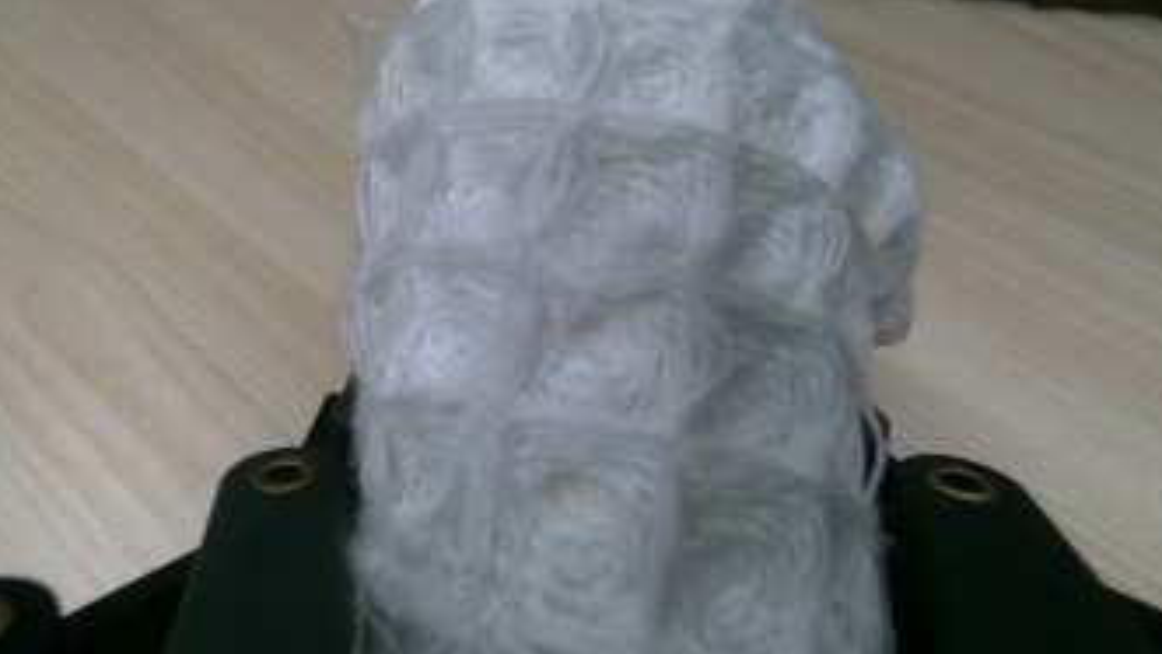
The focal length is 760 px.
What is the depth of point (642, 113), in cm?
6.7
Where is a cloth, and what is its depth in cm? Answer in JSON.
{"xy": [614, 330], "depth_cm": 6.3}
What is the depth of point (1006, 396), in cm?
13.1
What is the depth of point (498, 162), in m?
0.068
